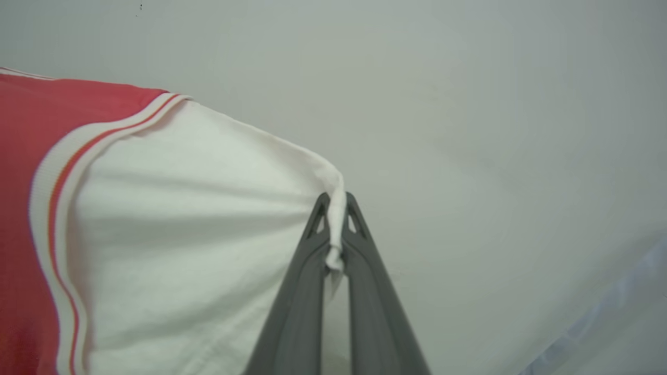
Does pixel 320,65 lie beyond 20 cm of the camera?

yes

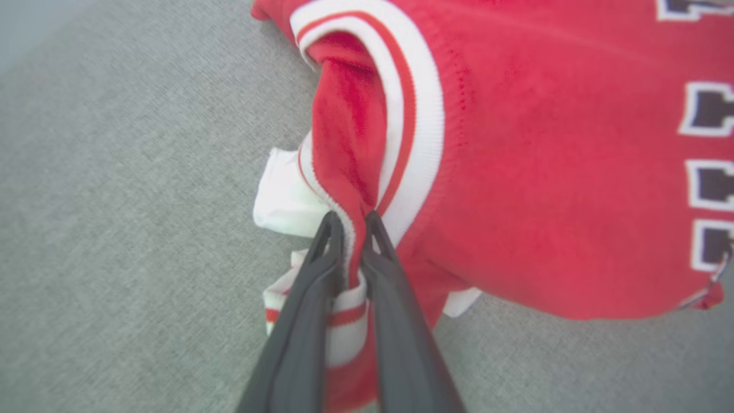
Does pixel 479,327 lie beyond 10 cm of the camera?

yes

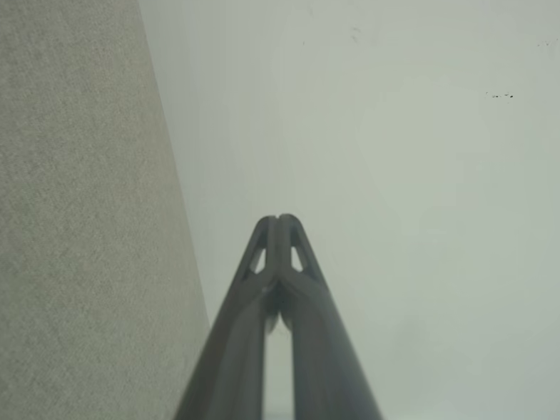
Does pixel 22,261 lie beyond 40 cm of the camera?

no

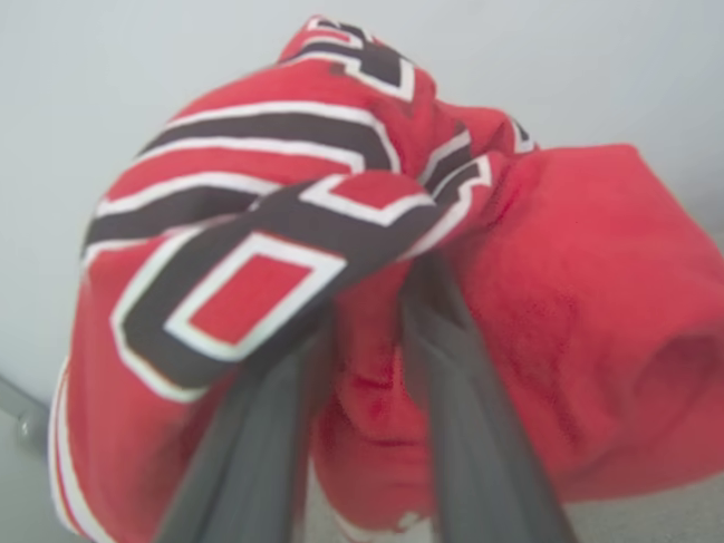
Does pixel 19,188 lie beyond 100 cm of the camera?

no

